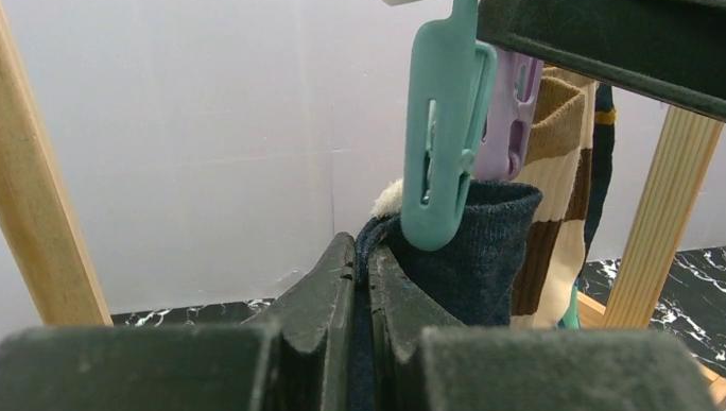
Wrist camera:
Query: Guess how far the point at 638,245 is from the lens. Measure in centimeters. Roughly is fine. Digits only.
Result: 51
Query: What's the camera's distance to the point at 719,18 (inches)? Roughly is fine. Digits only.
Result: 4
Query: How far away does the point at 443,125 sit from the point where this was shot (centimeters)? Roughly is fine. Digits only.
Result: 11
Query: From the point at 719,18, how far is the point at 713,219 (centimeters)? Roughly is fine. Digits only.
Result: 87
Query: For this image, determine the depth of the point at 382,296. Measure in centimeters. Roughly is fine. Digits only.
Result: 9
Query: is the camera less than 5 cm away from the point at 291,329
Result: no
